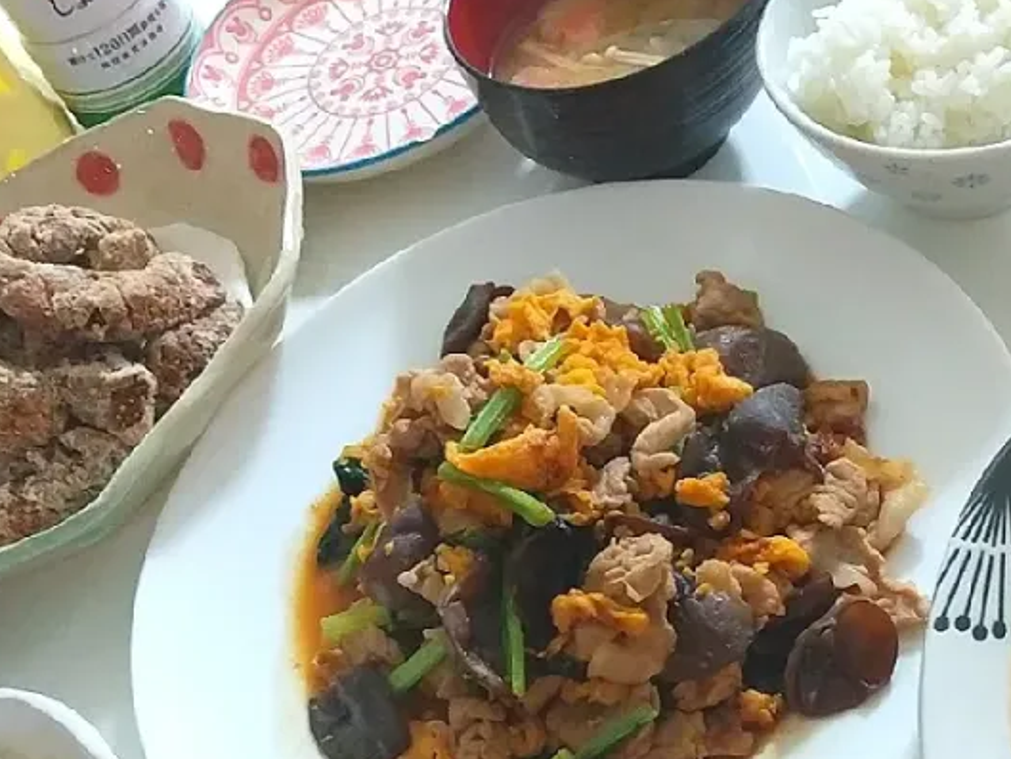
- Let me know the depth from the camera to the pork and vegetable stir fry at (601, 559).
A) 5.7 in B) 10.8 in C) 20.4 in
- C) 20.4 in
